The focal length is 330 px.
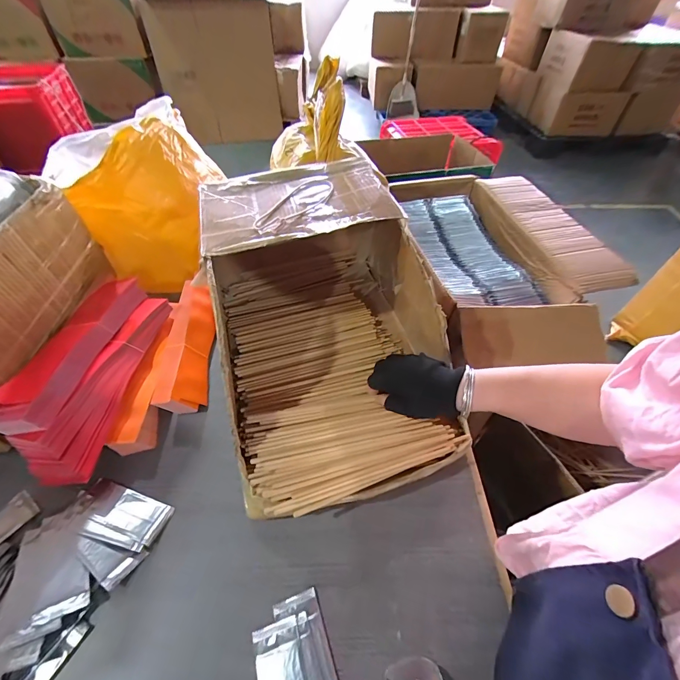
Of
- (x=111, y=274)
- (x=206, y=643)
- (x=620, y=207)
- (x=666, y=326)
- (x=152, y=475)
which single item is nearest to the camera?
(x=206, y=643)

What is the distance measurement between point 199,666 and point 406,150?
149.8cm

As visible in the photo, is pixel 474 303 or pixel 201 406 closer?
pixel 201 406

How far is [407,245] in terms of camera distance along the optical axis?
48.4 centimetres

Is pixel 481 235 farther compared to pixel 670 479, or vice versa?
pixel 481 235

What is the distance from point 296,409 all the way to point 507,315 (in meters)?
0.416

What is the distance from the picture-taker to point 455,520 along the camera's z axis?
1.389 feet

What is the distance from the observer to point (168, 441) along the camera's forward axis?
487 mm

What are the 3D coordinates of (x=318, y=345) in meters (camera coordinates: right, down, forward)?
(-0.036, 0.010, 0.565)

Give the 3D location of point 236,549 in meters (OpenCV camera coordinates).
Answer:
(-0.123, 0.251, 0.399)

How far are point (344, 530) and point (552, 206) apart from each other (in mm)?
880

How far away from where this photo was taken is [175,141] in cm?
74.4

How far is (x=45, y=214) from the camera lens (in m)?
0.539

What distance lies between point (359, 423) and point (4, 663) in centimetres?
41.7

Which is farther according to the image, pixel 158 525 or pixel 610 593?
pixel 158 525

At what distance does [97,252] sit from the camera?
25.53 inches

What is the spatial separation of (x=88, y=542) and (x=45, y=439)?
0.459 ft

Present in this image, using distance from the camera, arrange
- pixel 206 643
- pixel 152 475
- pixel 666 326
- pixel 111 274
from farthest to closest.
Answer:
pixel 666 326 > pixel 111 274 > pixel 152 475 > pixel 206 643

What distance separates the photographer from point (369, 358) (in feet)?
1.794

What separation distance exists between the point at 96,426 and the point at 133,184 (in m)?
0.496

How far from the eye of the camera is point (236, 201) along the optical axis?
51.9cm

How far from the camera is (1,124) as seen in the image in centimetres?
148.1

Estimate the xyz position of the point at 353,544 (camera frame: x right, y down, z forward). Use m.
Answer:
(0.017, 0.251, 0.408)
